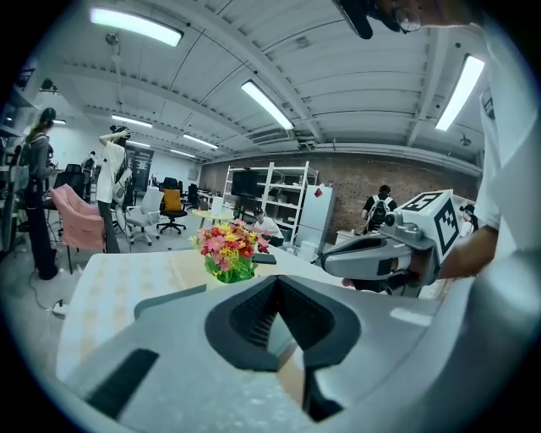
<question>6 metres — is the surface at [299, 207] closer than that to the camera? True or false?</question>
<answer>True.</answer>
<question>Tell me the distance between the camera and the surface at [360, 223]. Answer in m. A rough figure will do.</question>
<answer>2.5 metres.</answer>
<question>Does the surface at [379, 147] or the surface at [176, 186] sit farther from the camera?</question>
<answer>The surface at [176, 186].</answer>
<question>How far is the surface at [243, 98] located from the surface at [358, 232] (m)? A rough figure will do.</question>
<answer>3.7 metres.</answer>
